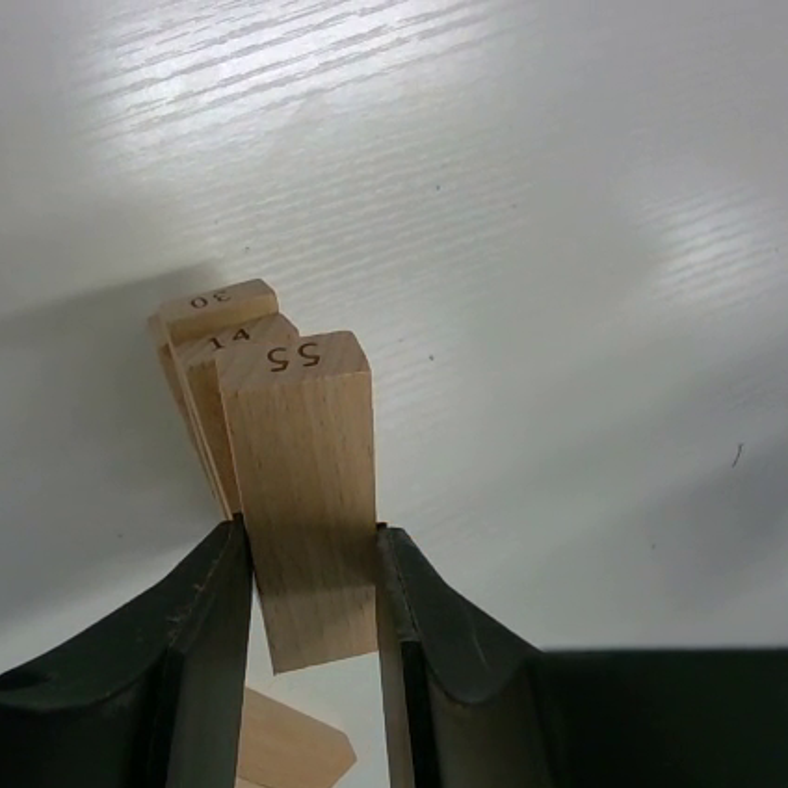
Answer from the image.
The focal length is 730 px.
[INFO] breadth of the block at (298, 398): 2.4cm
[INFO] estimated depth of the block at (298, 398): 11.9cm
